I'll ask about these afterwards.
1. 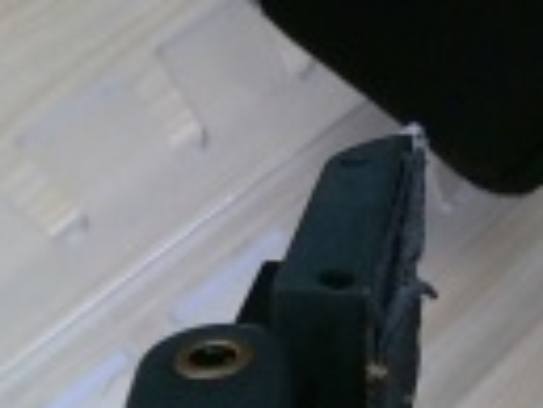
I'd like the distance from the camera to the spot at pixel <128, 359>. 26.7cm
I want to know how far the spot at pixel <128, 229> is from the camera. 26.5cm
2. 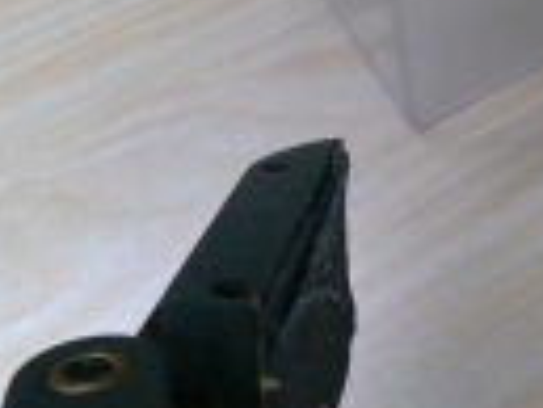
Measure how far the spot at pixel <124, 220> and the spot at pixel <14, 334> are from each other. 3.1cm
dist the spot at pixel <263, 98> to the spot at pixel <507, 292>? 7.4cm
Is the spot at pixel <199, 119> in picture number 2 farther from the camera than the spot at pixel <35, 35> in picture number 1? nope
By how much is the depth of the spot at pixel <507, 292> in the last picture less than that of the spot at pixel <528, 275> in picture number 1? 7.2cm
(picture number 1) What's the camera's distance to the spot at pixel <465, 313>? 25.1cm
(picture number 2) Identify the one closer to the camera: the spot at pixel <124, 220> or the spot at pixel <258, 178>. the spot at pixel <258, 178>
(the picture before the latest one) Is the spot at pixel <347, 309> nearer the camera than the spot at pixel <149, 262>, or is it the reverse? the spot at pixel <347, 309>
